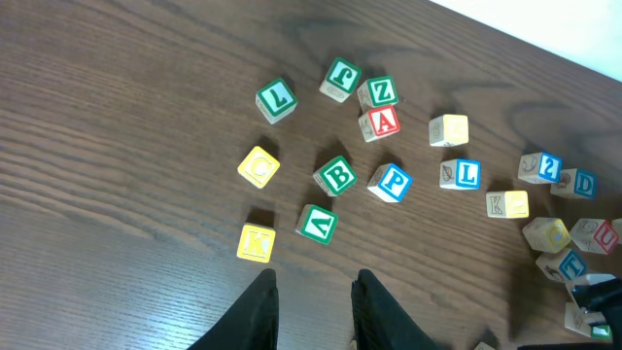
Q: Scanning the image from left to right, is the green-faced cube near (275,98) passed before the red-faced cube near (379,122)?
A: Yes
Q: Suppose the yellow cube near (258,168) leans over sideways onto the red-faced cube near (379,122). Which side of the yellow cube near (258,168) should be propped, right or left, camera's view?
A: Right
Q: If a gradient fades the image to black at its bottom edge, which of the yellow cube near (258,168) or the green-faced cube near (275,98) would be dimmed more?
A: The yellow cube
